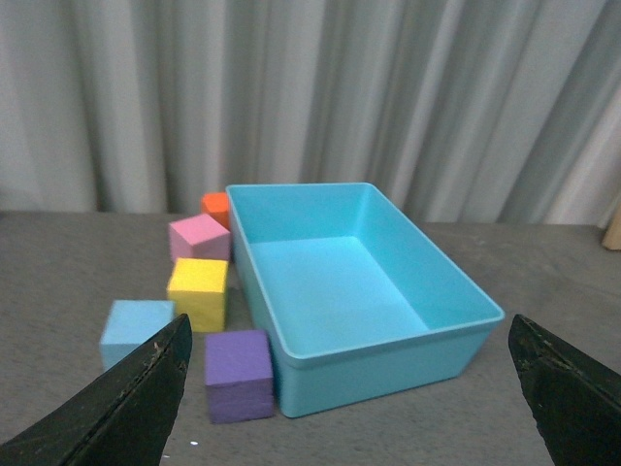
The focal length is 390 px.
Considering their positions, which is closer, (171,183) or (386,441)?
(386,441)

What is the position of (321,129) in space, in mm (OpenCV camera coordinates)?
(19, -195, 697)

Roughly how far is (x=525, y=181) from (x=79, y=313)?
2.799 ft

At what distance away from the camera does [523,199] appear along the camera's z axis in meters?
0.851

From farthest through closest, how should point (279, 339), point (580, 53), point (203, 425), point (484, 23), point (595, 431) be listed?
point (580, 53)
point (484, 23)
point (203, 425)
point (279, 339)
point (595, 431)

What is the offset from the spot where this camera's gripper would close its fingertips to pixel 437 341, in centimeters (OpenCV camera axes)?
(11.2, 7.6, 26.7)

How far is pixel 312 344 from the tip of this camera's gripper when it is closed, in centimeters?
37.2

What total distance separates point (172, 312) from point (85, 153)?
36.5cm

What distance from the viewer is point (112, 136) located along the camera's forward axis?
606mm

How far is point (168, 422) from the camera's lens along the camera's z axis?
0.285 ft

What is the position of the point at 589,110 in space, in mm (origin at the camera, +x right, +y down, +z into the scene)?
(533, -245, 733)

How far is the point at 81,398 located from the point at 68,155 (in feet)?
2.083

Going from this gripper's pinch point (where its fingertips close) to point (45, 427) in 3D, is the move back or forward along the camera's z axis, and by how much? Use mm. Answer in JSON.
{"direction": "back", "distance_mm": 38}

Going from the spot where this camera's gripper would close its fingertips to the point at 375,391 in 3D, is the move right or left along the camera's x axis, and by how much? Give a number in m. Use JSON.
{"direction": "right", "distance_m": 0.058}

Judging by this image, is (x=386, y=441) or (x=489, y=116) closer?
(x=386, y=441)

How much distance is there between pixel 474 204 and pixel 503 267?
0.185m

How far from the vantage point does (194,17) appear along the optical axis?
1.833 ft

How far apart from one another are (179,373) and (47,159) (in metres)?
0.625

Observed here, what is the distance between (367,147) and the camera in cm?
69.6

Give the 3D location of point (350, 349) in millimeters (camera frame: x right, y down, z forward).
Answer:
(33, 94, 325)

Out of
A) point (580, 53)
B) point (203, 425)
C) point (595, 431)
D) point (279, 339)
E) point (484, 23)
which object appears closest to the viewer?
point (595, 431)

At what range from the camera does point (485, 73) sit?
66.3 cm

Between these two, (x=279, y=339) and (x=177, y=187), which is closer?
(x=279, y=339)

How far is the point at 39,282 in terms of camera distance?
483mm

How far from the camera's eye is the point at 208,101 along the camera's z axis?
2.020 ft

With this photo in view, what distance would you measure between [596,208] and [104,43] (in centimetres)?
100.4

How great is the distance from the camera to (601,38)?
680mm
